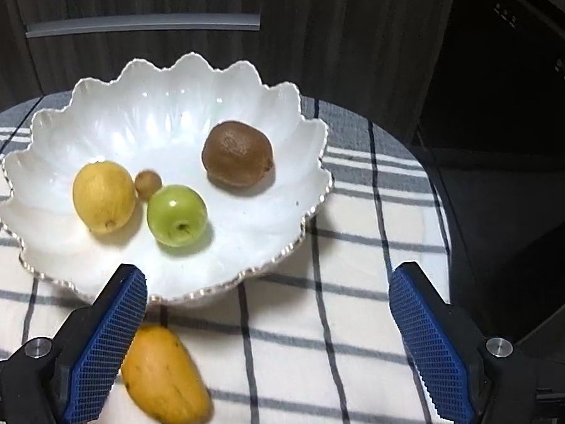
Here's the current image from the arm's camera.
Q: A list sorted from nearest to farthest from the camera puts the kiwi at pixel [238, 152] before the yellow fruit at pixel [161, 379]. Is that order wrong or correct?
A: wrong
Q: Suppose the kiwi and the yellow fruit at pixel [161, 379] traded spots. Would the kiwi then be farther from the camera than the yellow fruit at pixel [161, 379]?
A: no
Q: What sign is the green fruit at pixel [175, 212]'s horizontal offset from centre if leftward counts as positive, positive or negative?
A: positive
